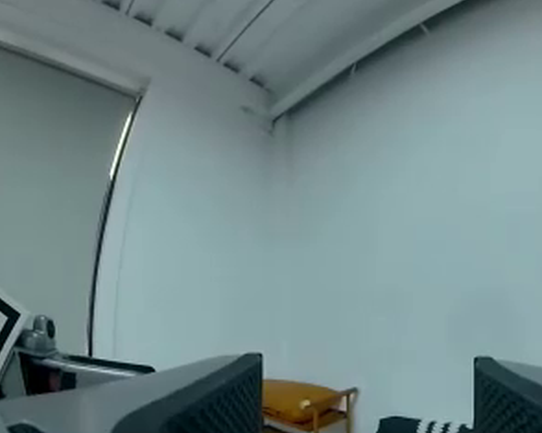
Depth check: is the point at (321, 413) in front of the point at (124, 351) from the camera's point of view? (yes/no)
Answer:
yes
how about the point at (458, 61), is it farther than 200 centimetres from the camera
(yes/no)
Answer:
no
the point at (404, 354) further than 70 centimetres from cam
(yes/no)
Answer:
yes
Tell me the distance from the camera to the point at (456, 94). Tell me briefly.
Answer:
Roughly 109.7 centimetres.
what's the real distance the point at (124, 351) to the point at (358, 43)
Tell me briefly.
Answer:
Somewhere around 216.2 centimetres.
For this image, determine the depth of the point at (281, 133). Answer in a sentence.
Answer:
The point at (281, 133) sits about 220.2 centimetres away.
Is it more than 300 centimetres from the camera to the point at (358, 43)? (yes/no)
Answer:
no
